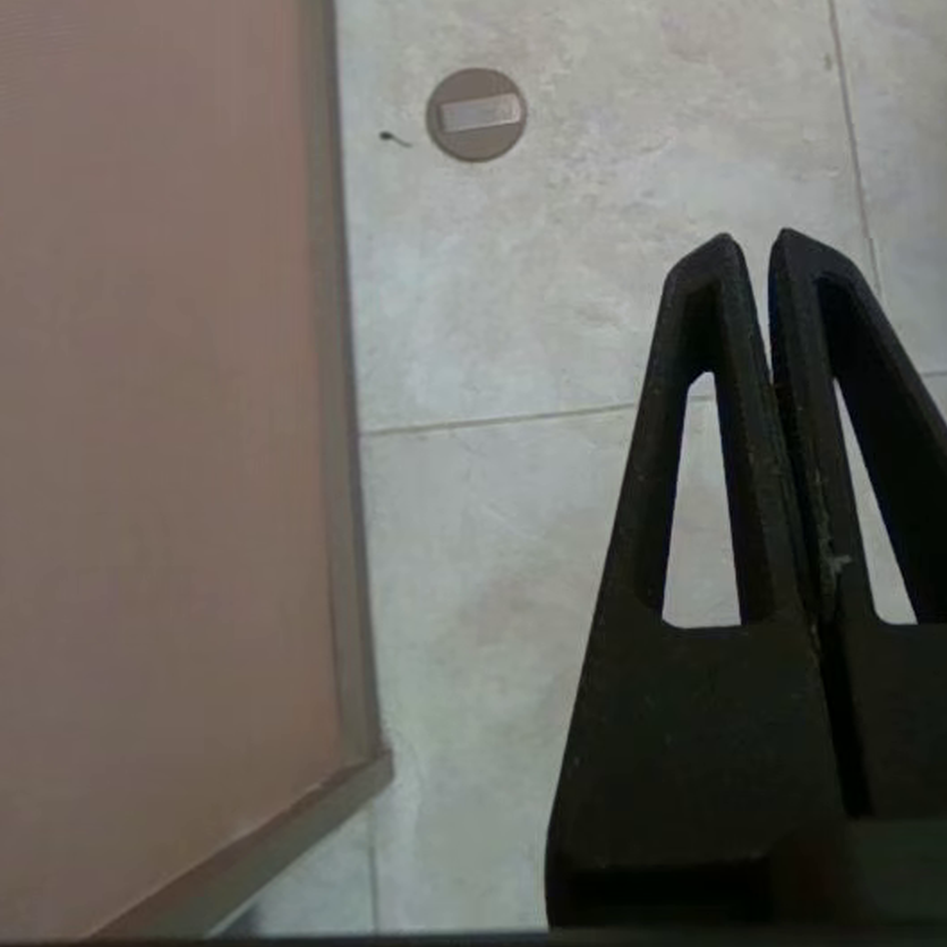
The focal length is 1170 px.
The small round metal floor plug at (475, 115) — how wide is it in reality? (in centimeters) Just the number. 5.9
